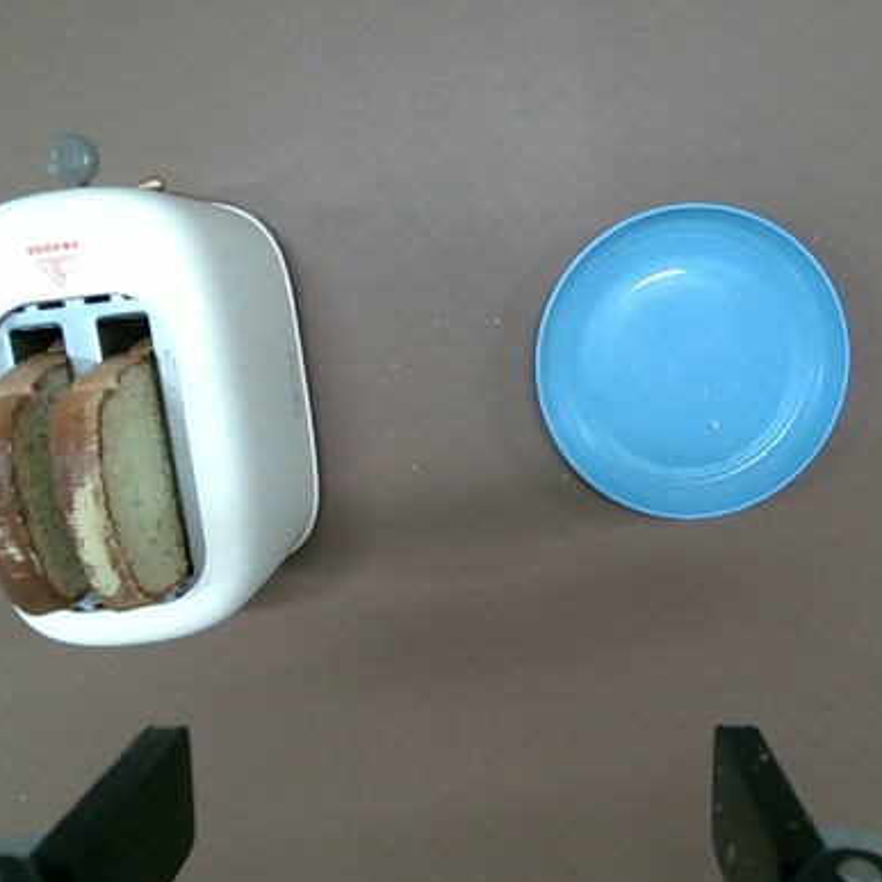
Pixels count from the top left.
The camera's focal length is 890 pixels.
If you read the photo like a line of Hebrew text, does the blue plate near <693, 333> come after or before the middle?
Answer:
Before
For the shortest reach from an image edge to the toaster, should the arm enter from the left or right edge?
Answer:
Left
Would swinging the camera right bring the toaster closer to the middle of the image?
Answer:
No
